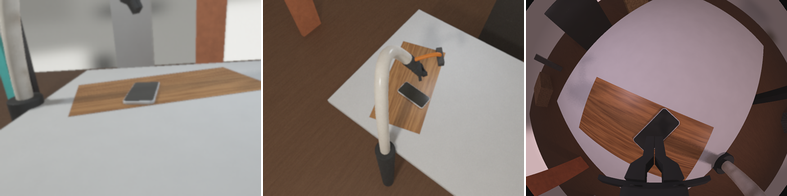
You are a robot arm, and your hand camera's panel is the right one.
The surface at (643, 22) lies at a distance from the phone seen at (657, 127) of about 48.6 centimeters.
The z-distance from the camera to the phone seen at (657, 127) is 30.1 centimeters.
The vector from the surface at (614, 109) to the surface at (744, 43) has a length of 74.3 centimeters.
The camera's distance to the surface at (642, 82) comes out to 33.7 centimeters.
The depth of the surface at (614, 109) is 33.1 centimeters.
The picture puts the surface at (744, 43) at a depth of 32.8 centimeters.
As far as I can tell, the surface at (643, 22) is 38.5 centimeters from the camera.
